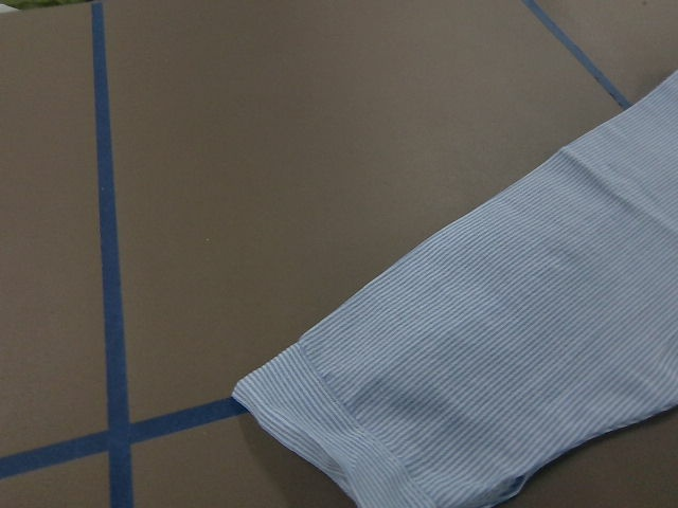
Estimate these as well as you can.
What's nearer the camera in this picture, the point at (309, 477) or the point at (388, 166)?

The point at (309, 477) sits closer.

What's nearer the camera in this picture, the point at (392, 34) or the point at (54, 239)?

The point at (54, 239) sits closer.

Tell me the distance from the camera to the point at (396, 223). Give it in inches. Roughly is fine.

Roughly 12 inches from the viewpoint.

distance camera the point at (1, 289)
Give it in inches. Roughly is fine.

That's 11 inches.

